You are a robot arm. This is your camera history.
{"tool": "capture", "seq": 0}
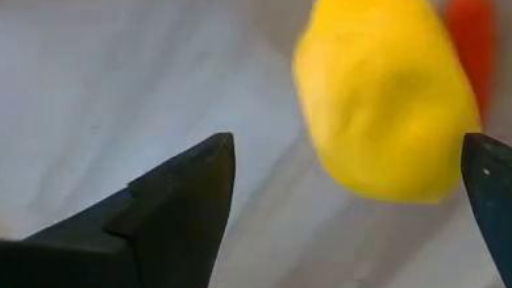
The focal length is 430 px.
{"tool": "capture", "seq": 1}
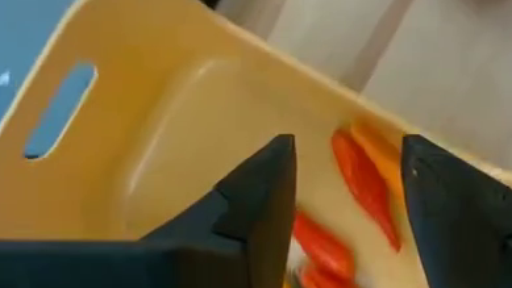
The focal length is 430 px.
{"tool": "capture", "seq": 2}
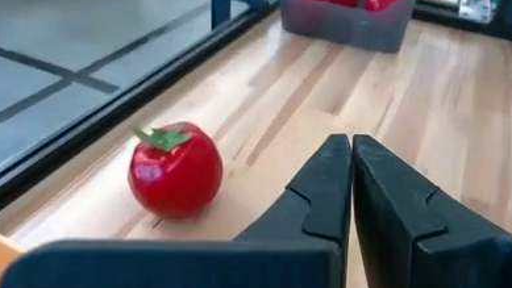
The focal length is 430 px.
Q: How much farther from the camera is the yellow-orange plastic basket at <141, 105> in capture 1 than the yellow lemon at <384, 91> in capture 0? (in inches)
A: 4.3
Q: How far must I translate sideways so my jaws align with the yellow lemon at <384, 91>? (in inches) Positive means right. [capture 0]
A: +0.3
